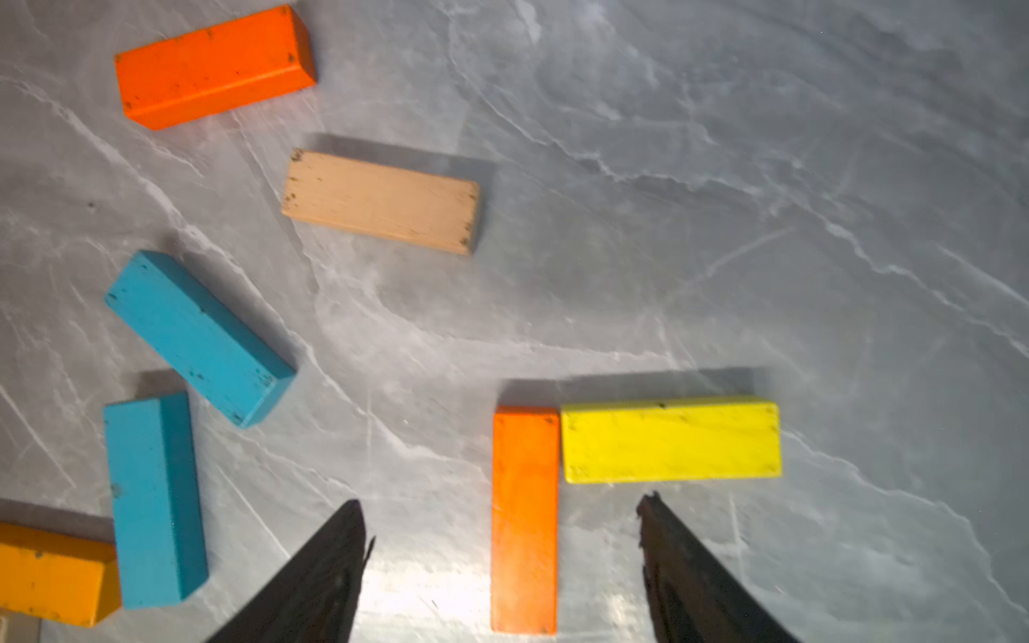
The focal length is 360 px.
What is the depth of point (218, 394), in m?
0.169
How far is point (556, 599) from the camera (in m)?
0.157
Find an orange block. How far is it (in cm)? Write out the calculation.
Position in the image: (244, 61)
Edge pixels: (121, 97), (308, 42)
Size in the image = sqrt((308 - 121)^2 + (97 - 42)^2) = 195 px
True size: about 9.6 cm
Depth = focal length * true size / size in the image = 360 * 9.6 / 195 = 17.7 cm
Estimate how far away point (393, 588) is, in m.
0.177
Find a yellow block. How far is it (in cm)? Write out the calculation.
Position in the image: (702, 438)
Edge pixels: (562, 443), (779, 435)
Size in the image = sqrt((779 - 562)^2 + (443 - 435)^2) = 217 px
True size: about 9.1 cm
Depth = focal length * true size / size in the image = 360 * 9.1 / 217 = 15.1 cm
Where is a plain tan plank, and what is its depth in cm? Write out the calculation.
Position in the image: (351, 195)
Edge pixels: (286, 183), (475, 219)
Size in the image = sqrt((475 - 286)^2 + (219 - 183)^2) = 192 px
True size: about 9.2 cm
Depth = focal length * true size / size in the image = 360 * 9.2 / 192 = 17.2 cm
